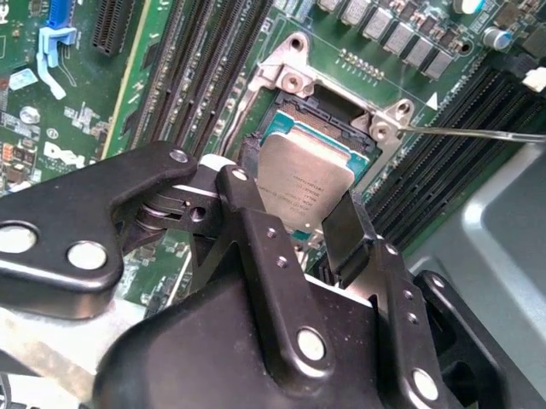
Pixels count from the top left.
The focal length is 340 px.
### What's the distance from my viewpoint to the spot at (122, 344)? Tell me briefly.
Looks like 5.3 centimeters.

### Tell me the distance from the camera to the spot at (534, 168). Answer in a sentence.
The depth is 15.9 centimeters.

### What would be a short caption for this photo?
Robot gripper at a CPU socket

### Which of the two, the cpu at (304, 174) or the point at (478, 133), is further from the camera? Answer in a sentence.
I think the cpu.

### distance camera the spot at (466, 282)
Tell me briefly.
16.3 centimeters.

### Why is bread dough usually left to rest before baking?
Resting gives the yeast time to produce gas, which makes the dough rise.

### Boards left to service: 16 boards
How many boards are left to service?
16 boards

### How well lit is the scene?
The scene is brightly lit, with shiny highlights on some of the metal parts.

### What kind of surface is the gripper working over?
It is working over a green circuit board covered in electronic components.

